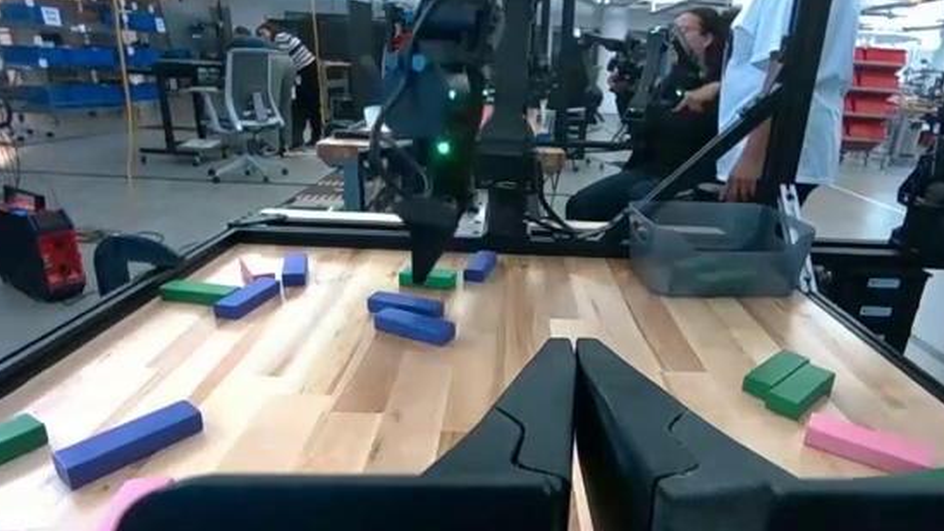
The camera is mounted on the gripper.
From this camera angle, which side of the green block at 803,387 should you search to find the purple block at 131,442: right or left?

left

If I crop a thin strip at a time from the left side, which of the green block at 803,387 or the purple block at 131,442 stays in the picture longer?

the green block

To tow the pink block at 879,451 toward the nearer side edge of the picture, do you pull it right?

yes

